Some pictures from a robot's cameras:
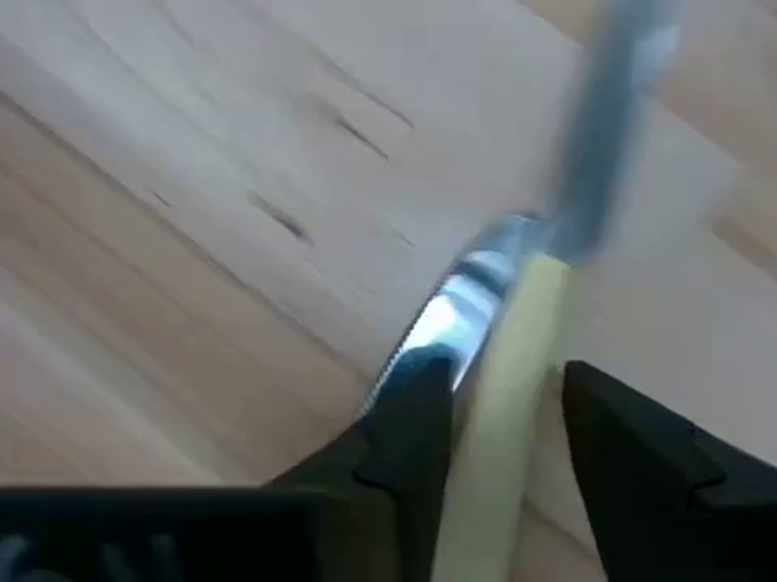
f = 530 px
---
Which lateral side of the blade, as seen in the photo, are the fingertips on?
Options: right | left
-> left
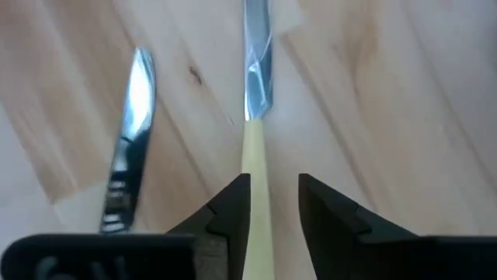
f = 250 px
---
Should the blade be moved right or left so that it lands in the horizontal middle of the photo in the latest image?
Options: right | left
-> right
